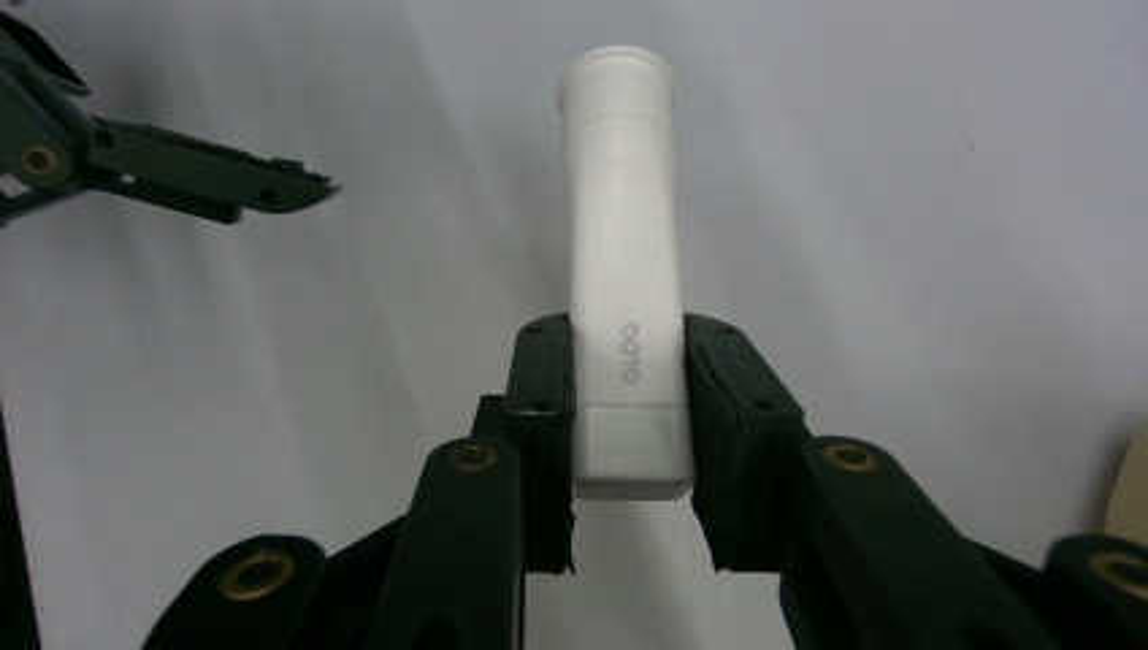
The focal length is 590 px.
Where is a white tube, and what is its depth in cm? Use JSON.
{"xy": [621, 285], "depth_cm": 8.5}
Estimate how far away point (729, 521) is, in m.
0.072
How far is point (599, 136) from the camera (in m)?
0.095
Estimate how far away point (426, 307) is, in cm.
19.0
